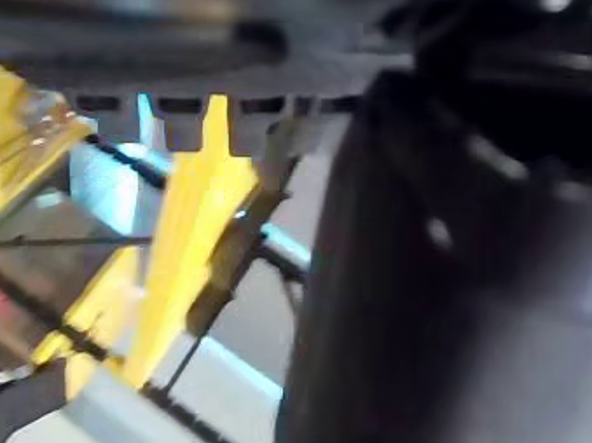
Operator: How far back from the lens is the spot at pixel (330,136) (millimetres)? Use a full sentence.
Robot: The estimated depth of the spot at pixel (330,136) from the camera is 109mm.
Operator: How far back from the lens is the spot at pixel (330,422) (millimetres)? Use a full sentence.
Robot: The estimated depth of the spot at pixel (330,422) from the camera is 56mm.
Operator: How far back from the lens is the spot at pixel (357,386) (millimetres)? Use a full sentence.
Robot: The estimated depth of the spot at pixel (357,386) from the camera is 53mm.
Operator: How far back from the lens is the spot at pixel (388,47) (millimetres)? Use a full sentence.
Robot: The estimated depth of the spot at pixel (388,47) from the camera is 57mm.
Operator: How far back from the lens is the spot at pixel (589,229) (millimetres)? Use a full sentence.
Robot: The estimated depth of the spot at pixel (589,229) from the camera is 44mm.
